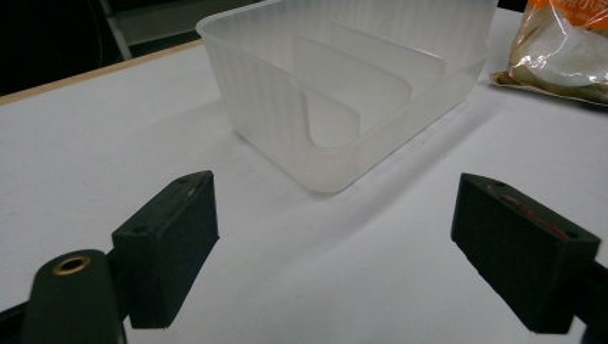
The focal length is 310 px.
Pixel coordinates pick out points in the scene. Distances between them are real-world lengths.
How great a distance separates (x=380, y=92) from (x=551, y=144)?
16.0 centimetres

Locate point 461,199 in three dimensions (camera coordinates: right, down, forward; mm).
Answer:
(47, 8, 92)

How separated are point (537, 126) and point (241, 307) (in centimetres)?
29.9

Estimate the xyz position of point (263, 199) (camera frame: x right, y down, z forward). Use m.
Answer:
(-0.030, 0.020, 0.228)

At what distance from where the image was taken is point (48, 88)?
1.136 feet

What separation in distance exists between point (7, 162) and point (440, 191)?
352 millimetres

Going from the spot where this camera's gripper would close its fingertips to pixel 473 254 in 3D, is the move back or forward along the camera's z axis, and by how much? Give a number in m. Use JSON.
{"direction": "back", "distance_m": 0.025}

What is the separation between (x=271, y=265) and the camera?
19.1 cm

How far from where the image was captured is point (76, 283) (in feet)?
0.185

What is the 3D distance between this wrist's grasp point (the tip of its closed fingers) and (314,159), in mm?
89

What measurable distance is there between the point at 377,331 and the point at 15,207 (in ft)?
0.866

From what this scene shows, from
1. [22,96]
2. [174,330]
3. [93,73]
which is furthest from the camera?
[93,73]

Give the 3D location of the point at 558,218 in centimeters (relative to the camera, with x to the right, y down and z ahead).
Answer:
(5.7, 1.0, 6.9)

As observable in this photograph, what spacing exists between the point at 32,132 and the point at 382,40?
0.333 meters

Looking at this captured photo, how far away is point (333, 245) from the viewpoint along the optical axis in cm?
20.0

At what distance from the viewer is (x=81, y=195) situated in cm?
23.3

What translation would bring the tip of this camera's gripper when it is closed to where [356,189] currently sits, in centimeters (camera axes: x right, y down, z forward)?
(2.9, 0.6, 11.9)

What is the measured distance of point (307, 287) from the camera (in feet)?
0.593

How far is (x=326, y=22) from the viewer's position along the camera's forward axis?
1.000 feet

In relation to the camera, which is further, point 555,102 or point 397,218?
point 555,102

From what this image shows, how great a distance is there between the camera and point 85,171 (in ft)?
0.827

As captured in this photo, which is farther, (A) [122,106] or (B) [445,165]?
(A) [122,106]

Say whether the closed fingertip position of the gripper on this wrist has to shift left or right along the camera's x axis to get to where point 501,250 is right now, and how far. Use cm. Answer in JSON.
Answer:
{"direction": "right", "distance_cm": 4.0}

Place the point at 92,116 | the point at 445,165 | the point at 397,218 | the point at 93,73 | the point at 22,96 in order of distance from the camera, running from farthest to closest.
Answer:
the point at 93,73 > the point at 22,96 > the point at 92,116 > the point at 445,165 > the point at 397,218

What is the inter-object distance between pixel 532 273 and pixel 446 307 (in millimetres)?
119

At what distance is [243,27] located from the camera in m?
0.250

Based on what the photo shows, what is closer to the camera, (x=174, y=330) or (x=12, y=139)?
(x=174, y=330)
